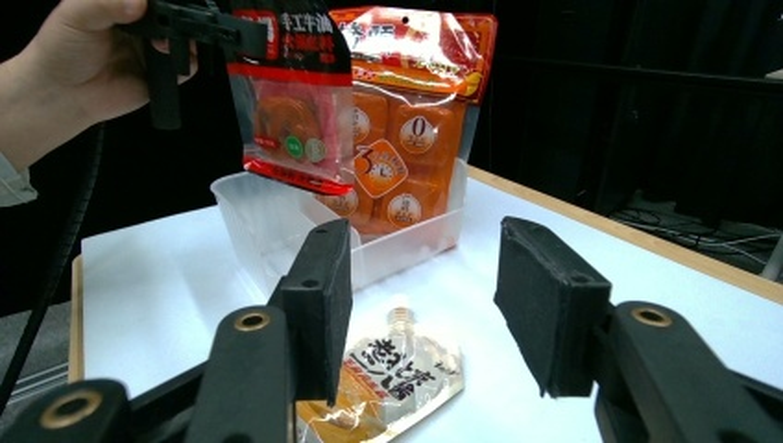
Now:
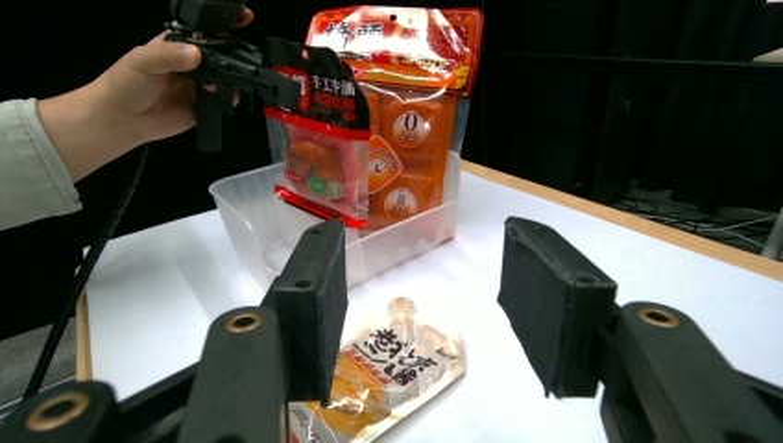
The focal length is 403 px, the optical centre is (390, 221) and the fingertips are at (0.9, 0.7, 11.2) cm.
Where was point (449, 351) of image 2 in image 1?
[448, 366]
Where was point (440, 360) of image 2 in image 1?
[438, 375]
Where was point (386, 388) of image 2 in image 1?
[383, 402]
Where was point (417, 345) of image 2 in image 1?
[415, 358]
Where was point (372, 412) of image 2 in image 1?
[367, 427]
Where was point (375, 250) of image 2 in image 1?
[377, 256]
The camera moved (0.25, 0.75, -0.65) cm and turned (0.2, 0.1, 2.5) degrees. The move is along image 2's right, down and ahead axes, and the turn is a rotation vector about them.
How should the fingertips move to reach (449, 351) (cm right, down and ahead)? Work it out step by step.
In image 1: (448, 366)
Lens distortion: small
Without the rotation = (448, 366) rotated by (-0.2, -0.1, -2.5) degrees = (454, 365)
Shift in y = 365 - 351 = 14 px
Pixels from centre = 365 - 221 = 144 px
Depth = (focal length · move down - pixels from centre · move ahead) / shift = (403 · 0.75 - 144 · (-0.65)) / 14 = (302.25 - (-93.6)) / 14 = 395.85 / 14 = 28.3 cm
Right of the camera = (x - centre x) · depth / focal length = (449 - 390) · 28.3 / 403 = 4.1 cm
Down from the camera = (y - centre y) · depth / focal length = (351 - 221) · 28.3 / 403 = 9.1 cm
Offset = (right, down, depth) - fingertips = (4.1, 9.1, 28.3) - (0.9, 0.7, 11.2) = (3.2, 8.4, 17.1) cm
Between the fingers? no
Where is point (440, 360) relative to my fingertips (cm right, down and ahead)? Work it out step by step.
In image 1: (438, 375)
Lens distortion: small
Without the rotation = (438, 375) rotated by (-0.2, -0.1, -2.5) degrees = (444, 374)
Shift in y = 374 - 360 = 14 px
Pixels from centre = 374 - 221 = 153 px
Depth = (focal length · move down - pixels from centre · move ahead) / shift = (403 · 0.75 - 153 · (-0.65)) / 14 = (302.25 - (-99.45)) / 14 = 401.7 / 14 = 28.7 cm
Right of the camera = (x - centre x) · depth / focal length = (440 - 390) · 28.7 / 403 = 3.6 cm
Down from the camera = (y - centre y) · depth / focal length = (360 - 221) · 28.7 / 403 = 9.9 cm
Offset = (right, down, depth) - fingertips = (3.6, 9.9, 28.7) - (0.9, 0.7, 11.2) = (2.7, 9.2, 17.5) cm
Between the fingers? no
